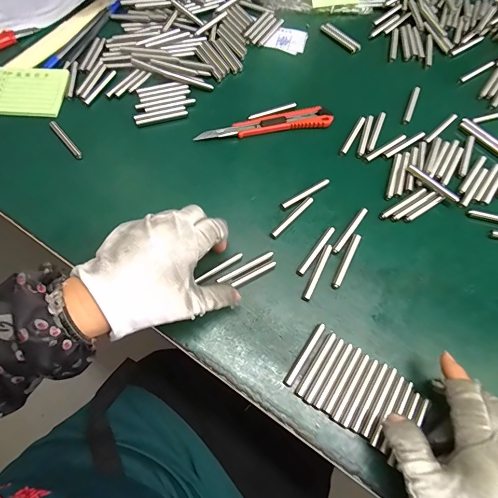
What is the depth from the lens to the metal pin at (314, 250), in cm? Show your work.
Edge pixels: (333, 227), (299, 275)
Actual size across the line of sight ≈ 5.6 cm
Apparent size = √((333 - 299)² + (275 - 227)²) = 59 px
Focal length ≈ 350 px
Depth = focal length × actual size / apparent size = 350 × 5.6 / 59 = 33.2 cm
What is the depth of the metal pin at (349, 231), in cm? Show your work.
Edge pixels: (366, 208), (333, 253)
Actual size across the line of sight ≈ 5.4 cm
Apparent size = √((366 - 333)² + (253 - 208)²) = 56 px
Depth = focal length × actual size / apparent size = 350 × 5.4 / 56 = 33.8 cm
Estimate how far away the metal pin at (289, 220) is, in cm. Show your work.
Edge pixels: (312, 197), (271, 237)
Actual size across the line of sight ≈ 5.7 cm
Apparent size = √((312 - 271)² + (237 - 197)²) = 57 px
Depth = focal length × actual size / apparent size = 350 × 5.7 / 57 = 35.0 cm
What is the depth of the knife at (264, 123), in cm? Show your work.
Edge pixels: (193, 138), (333, 121)
Actual size across the line of sight ≈ 15.7 cm
Apparent size = √((333 - 193)² + (138 - 121)²) = 141 px
Depth = focal length × actual size / apparent size = 350 × 15.7 / 141 = 39.0 cm
